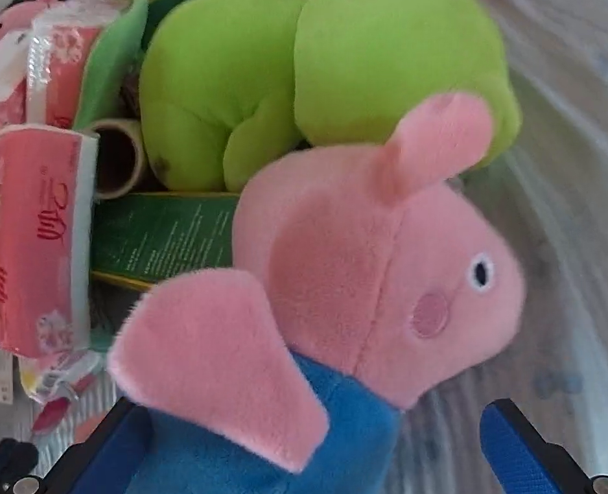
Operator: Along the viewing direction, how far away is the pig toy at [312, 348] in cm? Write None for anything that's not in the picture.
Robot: around 10.2 cm
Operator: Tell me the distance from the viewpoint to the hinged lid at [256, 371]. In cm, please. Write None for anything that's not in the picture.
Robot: None
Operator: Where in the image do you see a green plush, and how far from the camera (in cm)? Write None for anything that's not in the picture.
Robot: [299, 69], 14.7 cm
